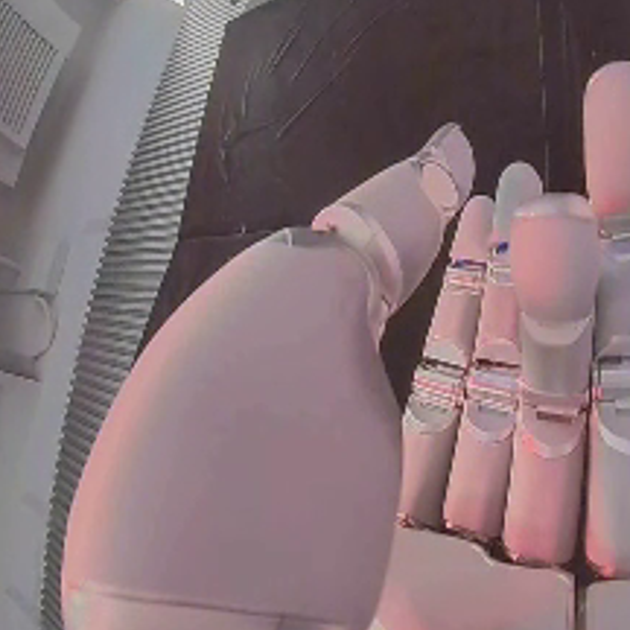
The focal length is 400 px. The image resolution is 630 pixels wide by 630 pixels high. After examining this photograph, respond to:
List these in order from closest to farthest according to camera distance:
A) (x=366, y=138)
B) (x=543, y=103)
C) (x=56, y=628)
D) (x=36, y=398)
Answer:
1. (x=543, y=103)
2. (x=366, y=138)
3. (x=56, y=628)
4. (x=36, y=398)

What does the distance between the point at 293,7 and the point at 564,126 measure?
0.930 metres

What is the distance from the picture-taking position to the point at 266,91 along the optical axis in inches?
43.39

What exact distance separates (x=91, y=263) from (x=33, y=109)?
29.83 inches

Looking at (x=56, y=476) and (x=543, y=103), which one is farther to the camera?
(x=56, y=476)

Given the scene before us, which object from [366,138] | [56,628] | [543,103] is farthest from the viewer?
[56,628]

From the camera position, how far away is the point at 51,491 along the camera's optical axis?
1226 mm

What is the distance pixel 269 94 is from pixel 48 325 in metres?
1.117

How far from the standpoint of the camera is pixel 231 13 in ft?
4.419

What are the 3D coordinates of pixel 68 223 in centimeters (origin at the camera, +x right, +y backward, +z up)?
(-102.8, -146.7, 29.3)

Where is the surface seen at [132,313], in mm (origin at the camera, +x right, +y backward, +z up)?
(-562, -1159, 1)

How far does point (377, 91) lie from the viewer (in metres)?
0.900

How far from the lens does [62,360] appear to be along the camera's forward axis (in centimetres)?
131.0

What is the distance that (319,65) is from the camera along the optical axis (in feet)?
3.359

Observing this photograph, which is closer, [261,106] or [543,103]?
[543,103]

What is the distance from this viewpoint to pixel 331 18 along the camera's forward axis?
1.056 meters

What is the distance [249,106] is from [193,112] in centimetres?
26.6

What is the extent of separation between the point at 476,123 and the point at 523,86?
0.129 m

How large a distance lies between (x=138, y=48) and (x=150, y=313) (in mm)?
1146

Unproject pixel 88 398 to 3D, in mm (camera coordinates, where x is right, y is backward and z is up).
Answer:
(-746, -1190, -219)

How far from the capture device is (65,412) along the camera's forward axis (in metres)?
1.243

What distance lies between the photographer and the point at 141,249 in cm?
121.6

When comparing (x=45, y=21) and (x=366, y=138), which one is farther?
(x=45, y=21)
